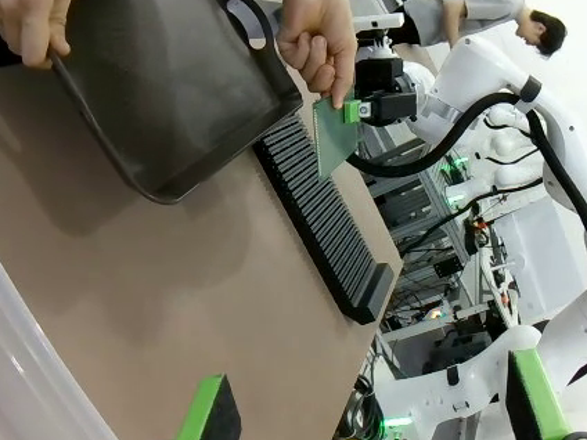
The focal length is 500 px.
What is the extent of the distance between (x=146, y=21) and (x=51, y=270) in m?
0.297

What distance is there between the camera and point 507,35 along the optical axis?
3629mm

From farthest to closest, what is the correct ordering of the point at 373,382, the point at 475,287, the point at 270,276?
the point at 475,287 > the point at 373,382 > the point at 270,276

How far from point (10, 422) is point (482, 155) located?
10.446ft

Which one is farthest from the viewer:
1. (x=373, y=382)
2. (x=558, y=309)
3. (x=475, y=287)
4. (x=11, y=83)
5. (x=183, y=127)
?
(x=475, y=287)

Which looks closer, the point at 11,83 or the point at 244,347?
the point at 11,83

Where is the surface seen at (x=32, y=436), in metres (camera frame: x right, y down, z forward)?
(-0.194, 0.157, 0.311)

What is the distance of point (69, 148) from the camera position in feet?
1.544

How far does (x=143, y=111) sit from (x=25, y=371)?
29.2 centimetres

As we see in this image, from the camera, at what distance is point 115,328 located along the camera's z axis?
0.443 metres

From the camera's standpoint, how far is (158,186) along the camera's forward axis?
479 millimetres

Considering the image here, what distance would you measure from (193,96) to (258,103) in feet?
0.429

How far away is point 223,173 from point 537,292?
2303 millimetres

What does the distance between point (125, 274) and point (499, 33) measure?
13.045ft

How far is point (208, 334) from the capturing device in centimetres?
54.6

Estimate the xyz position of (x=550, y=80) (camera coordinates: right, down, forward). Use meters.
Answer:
(2.085, -1.155, 3.635)

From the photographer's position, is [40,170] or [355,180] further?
[355,180]

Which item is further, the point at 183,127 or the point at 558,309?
the point at 558,309

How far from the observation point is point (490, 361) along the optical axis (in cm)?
96.0

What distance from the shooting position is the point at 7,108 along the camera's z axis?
0.415 m

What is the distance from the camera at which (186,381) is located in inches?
19.31

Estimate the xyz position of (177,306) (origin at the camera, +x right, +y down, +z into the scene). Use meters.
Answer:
(-0.124, 0.092, 0.523)

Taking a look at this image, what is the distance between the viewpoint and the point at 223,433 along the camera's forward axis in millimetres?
124
